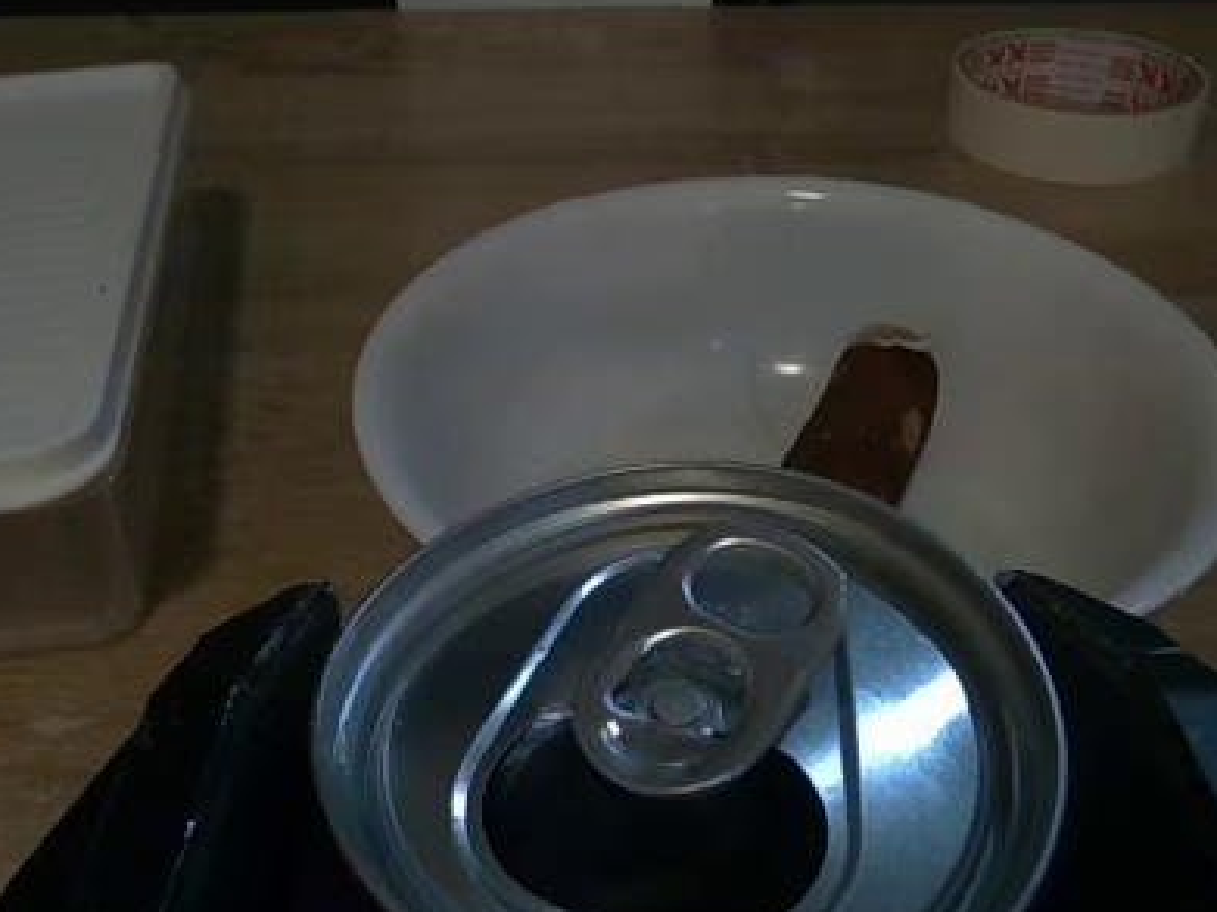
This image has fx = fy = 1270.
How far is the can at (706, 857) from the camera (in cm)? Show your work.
Actual span: about 4.5 cm
Endpoints: (306, 857), (1056, 857)
Apparent span = 1056 - 306 = 750 px
Distance from the camera = focal length * actual span / apparent span = 1270 * 4.5 / 750 = 7.6 cm
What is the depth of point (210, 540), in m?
0.29
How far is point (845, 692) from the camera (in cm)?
8.5
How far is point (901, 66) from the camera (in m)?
0.54
